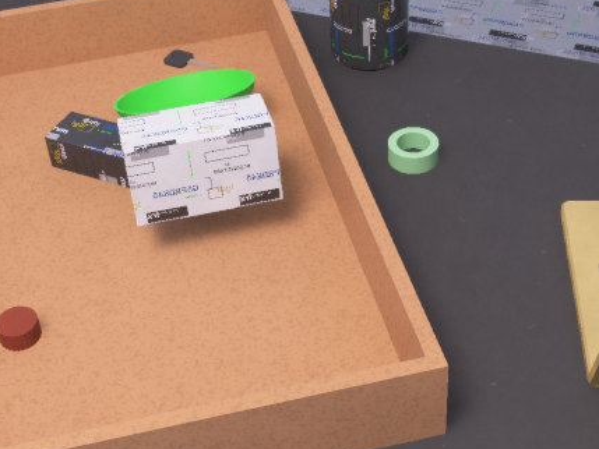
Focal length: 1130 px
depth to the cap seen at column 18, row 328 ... 920mm
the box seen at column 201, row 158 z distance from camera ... 942mm
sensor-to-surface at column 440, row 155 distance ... 1091mm
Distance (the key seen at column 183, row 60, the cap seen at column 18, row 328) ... 418mm
